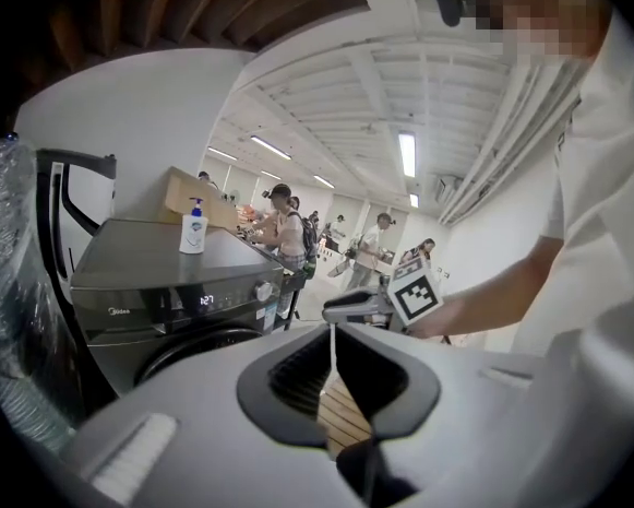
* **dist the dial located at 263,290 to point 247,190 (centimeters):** 563
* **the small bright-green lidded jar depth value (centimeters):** Not found.
